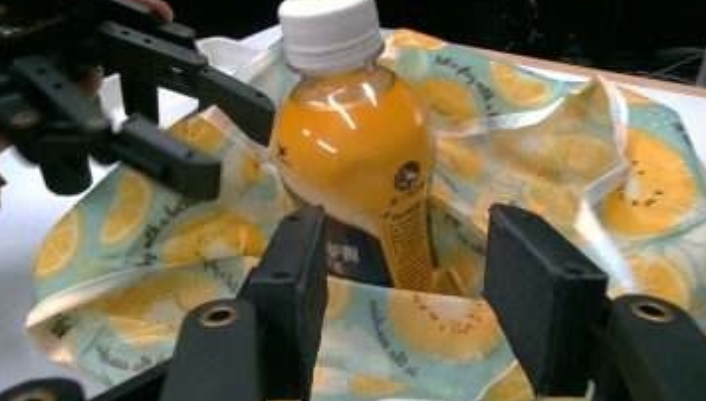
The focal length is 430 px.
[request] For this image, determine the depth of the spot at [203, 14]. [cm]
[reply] Its depth is about 128.9 cm.
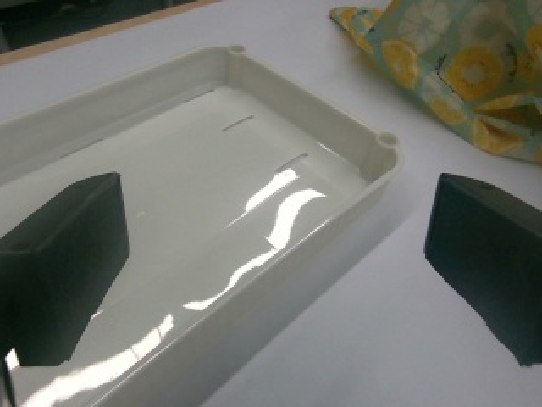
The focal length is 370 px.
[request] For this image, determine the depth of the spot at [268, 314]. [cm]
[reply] Its depth is about 21.0 cm.
